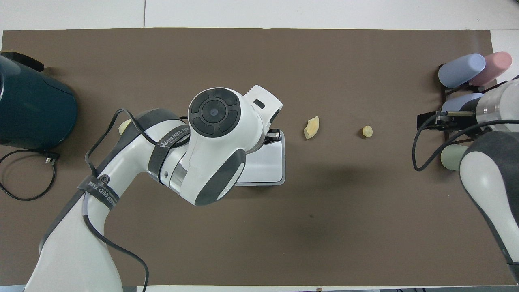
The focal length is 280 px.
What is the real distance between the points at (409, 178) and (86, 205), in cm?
83.3
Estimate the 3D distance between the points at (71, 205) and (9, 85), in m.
0.48
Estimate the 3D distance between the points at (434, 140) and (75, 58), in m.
1.16
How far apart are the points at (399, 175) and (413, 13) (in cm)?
53.4
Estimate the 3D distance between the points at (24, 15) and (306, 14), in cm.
93.2
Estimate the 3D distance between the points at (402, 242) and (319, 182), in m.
0.30
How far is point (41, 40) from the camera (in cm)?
91.5
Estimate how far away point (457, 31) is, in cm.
89.2
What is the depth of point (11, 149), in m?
0.85
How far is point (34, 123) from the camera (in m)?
0.71
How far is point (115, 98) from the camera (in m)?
0.88
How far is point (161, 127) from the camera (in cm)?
40.7
